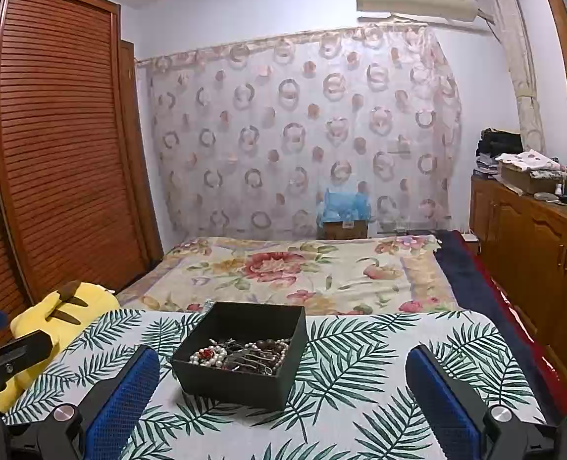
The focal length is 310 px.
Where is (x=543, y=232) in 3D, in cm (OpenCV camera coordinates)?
(127.8, -3.3, 109.5)

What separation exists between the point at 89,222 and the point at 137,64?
1749 millimetres

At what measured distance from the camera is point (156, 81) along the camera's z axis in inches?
83.07

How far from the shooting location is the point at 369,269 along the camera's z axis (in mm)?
1203

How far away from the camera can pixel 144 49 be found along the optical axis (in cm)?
205.5

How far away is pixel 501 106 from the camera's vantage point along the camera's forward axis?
1729mm

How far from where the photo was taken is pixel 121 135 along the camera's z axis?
1267 millimetres

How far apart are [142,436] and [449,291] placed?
1.035 m

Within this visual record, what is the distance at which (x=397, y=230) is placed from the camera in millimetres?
2157

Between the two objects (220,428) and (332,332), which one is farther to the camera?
(332,332)

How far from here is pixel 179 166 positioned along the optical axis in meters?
2.298

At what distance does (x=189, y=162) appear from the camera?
2.274 meters

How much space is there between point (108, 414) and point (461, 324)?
17.23 inches

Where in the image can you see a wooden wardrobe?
(12, 153)

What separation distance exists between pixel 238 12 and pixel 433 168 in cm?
186.6

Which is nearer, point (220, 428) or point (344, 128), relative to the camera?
point (220, 428)

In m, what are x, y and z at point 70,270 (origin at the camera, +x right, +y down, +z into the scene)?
(-0.804, 0.129, 0.942)

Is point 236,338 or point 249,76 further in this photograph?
point 249,76
